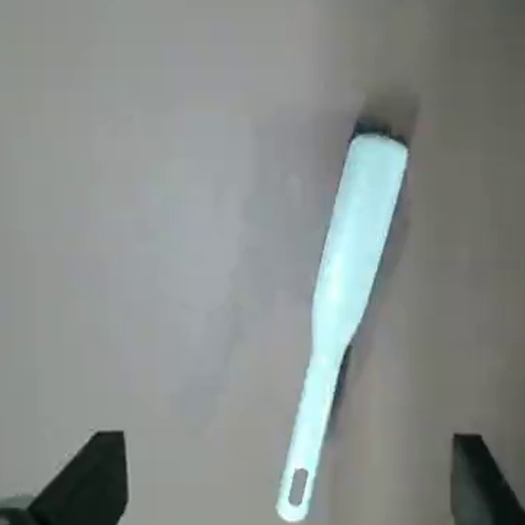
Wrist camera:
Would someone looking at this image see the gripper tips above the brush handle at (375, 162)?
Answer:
No
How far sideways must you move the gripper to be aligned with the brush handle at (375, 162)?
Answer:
Right 1.5 inches
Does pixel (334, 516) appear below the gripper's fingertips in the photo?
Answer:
Yes
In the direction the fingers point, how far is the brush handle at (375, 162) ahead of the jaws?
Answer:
Roughly 8.2 inches
